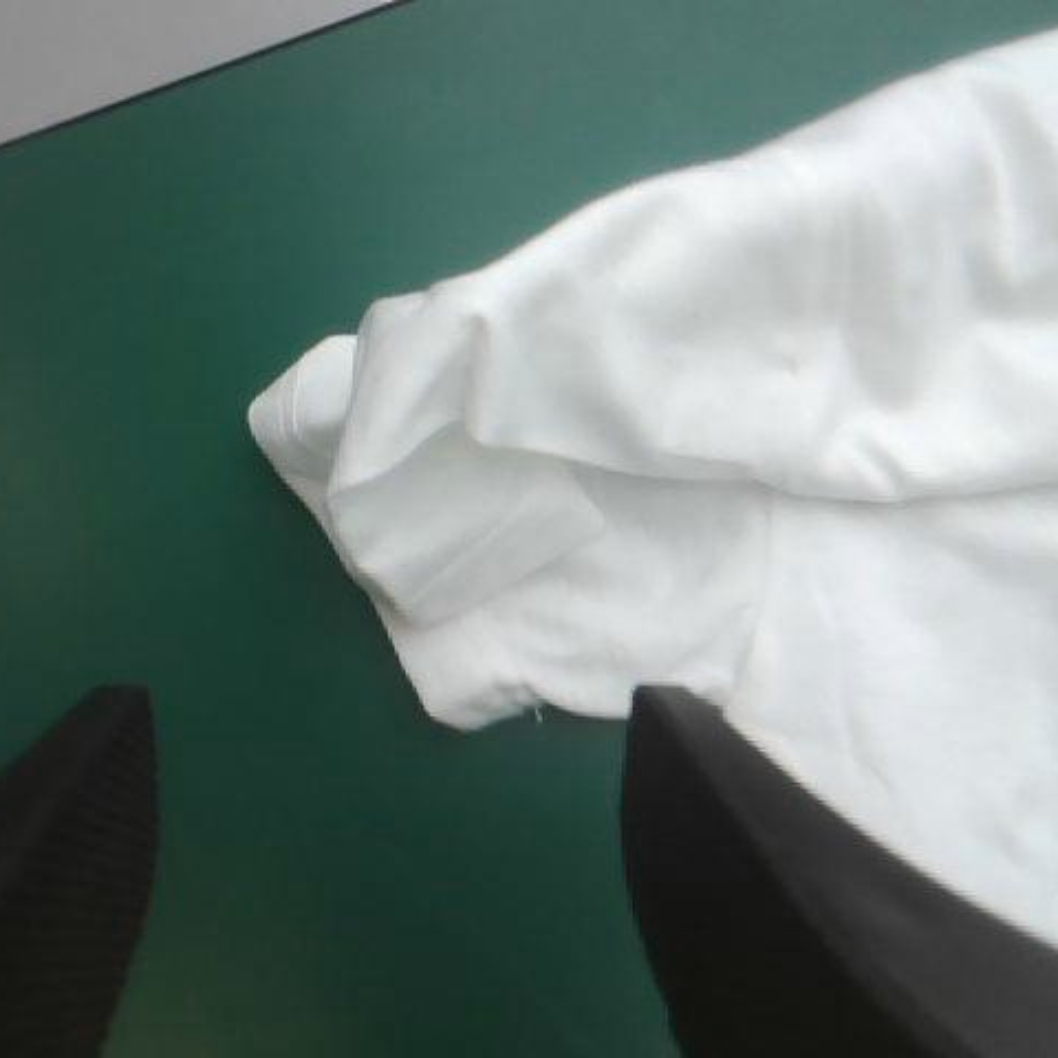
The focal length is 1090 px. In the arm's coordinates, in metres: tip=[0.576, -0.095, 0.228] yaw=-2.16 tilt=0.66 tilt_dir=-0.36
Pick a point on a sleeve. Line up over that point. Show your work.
Sleeve: pixel (461, 554)
Going straight down, the gripper lands at: (502, 768)
Gap right in the image ≈ -0.005 m
Gap up in the image ≈ 0.046 m
Image right, in the arm's axes = (cos(yaw), sin(yaw)) = (cos(-2.16), sin(-2.16)) = (-0.556, -0.831)
Image up, in the arm's axes = (-sin(yaw), cos(yaw)) = (0.831, -0.556)
Move = gap right * image right + gap up * image up = -0.005 * (-0.556, -0.831) + 0.046 * (0.831, -0.556) = (0.041, -0.021) m
Target = tip + move = (0.576, -0.095) + (0.041, -0.021) = (0.617, -0.116) m
Length of the move = sqrt(0.041^2 + (-0.021)^2) = 0.046 m
Lined up before moving (within 0.02 m)? 0.046 >= 0.02, so no
